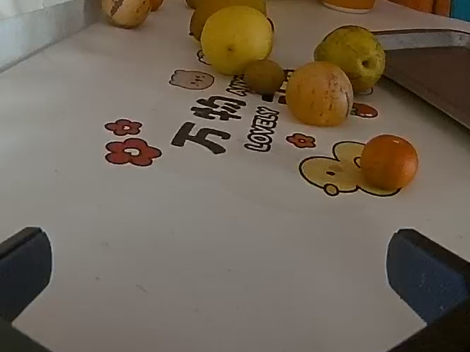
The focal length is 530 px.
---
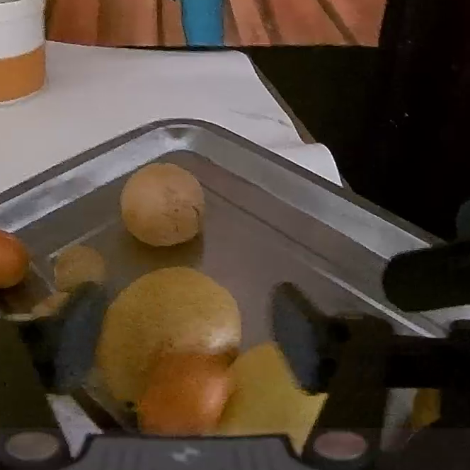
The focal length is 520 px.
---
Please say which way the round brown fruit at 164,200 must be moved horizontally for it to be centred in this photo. right
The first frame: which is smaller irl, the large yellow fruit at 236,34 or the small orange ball small orange ball
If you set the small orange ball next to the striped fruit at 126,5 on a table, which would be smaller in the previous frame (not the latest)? small orange ball
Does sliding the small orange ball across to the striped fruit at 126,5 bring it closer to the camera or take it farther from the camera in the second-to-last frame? farther
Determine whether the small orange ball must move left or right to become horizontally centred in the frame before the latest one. left
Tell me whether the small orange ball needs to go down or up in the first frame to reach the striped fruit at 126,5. up
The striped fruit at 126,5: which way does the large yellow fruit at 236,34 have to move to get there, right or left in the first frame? left
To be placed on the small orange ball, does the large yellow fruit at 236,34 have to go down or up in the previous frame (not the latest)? down
